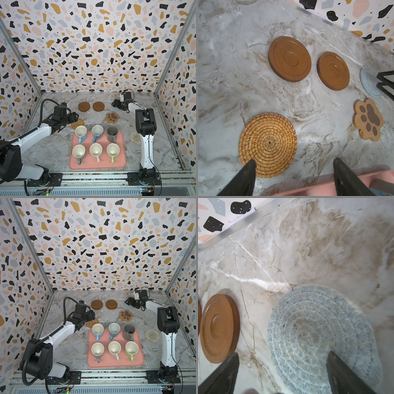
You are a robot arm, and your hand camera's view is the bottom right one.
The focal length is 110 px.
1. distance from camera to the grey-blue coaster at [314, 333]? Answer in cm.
10.5
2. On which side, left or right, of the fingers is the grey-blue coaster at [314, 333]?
right
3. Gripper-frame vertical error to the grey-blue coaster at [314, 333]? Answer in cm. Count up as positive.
1.0
